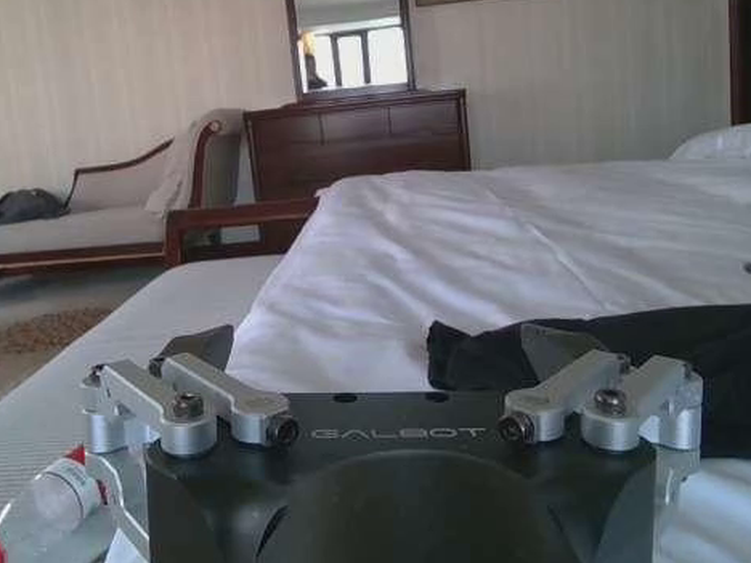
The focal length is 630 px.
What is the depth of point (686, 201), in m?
1.064
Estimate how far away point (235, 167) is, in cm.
350.4
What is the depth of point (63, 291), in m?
3.426
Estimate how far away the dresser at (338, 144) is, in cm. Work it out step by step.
Physical span: about 114.3 cm
Edge pixels: (251, 157), (465, 126)
Span in the image = sqrt((465 - 251)^2 + (157 - 126)^2) = 216 px
Depth = focal length * physical span / span in the image = 630 * 114.3 / 216 = 333.4 cm
